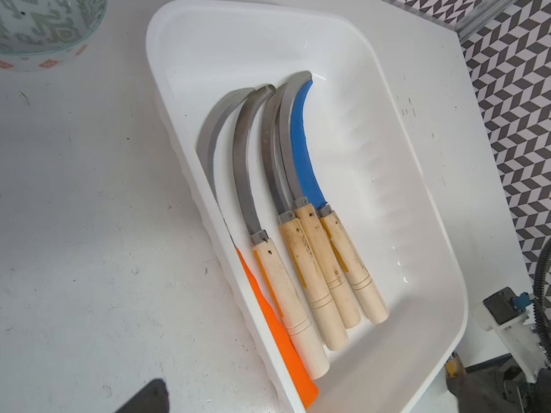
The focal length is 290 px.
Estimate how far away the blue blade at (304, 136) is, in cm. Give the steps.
Real span ≈ 13.2 cm
Edges: (299, 91), (312, 205)
Apparent span = √((312 − 299)² + (205 − 91)²) = 115 px
Distance from the camera = focal length × real span / apparent span = 290 × 13.2 / 115 = 33.3 cm
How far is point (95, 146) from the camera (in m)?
0.230
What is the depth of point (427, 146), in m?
0.513
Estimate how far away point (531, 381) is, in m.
0.317
